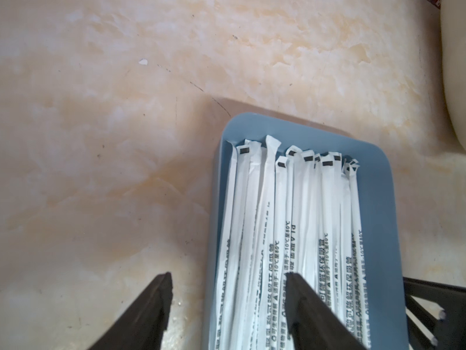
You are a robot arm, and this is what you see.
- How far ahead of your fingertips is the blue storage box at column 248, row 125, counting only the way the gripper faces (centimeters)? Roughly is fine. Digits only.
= 11
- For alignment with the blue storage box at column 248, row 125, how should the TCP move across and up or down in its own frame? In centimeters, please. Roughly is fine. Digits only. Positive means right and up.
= 2, 5
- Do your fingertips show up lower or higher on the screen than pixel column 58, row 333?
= higher
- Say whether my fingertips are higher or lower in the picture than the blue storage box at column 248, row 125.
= lower
